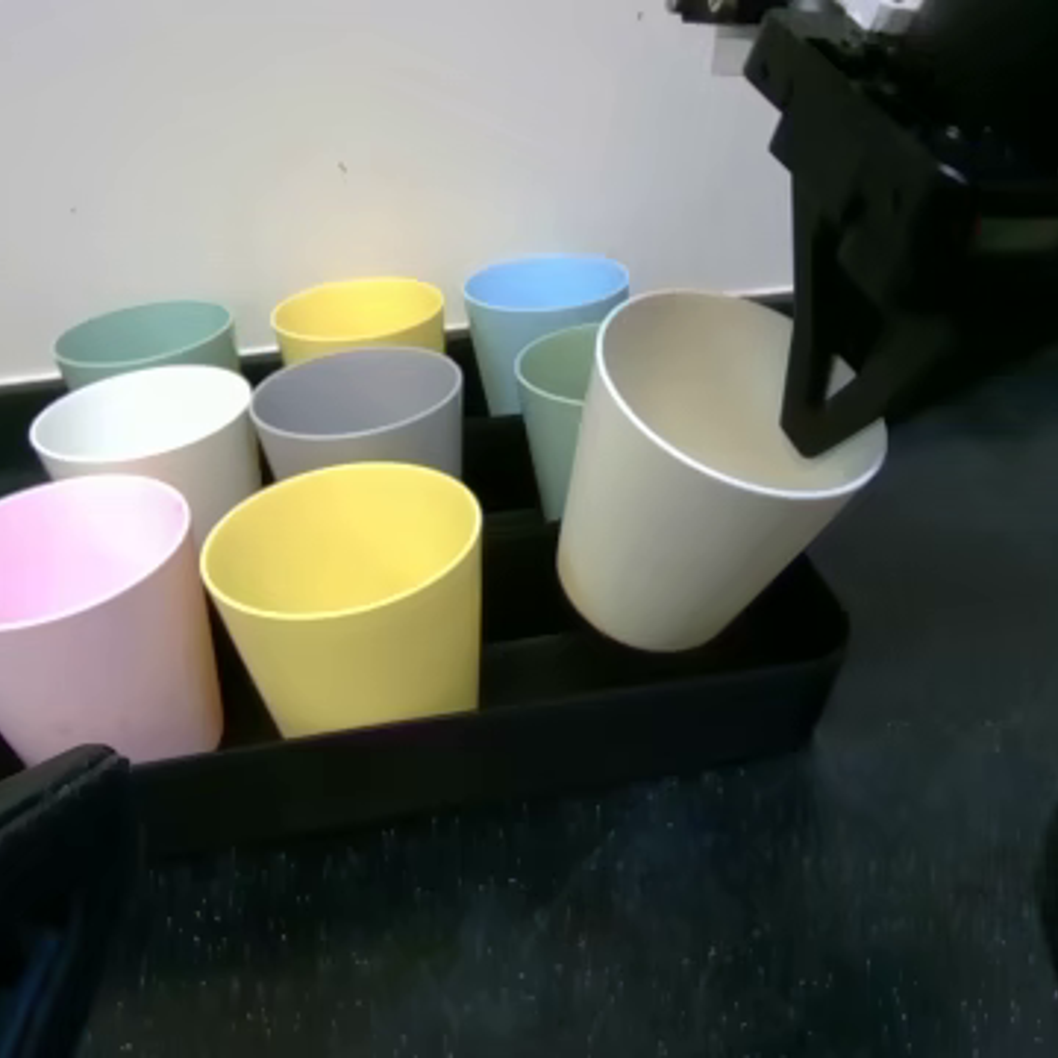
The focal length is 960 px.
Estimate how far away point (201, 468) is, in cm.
31.7
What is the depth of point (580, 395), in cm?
36.6
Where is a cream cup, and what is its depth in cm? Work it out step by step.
Location: (683, 483)
Endpoints: (592, 375), (786, 564)
Size in the image = √((786 − 592)² + (564 − 375)²) = 271 px
Physical size ≈ 6.5 cm
Depth = focal length × physical size ÷ size in the image = 960 × 6.5 ÷ 271 = 23.0 cm
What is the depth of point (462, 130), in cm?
44.5
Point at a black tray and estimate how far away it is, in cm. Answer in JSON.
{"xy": [589, 721], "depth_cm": 26.6}
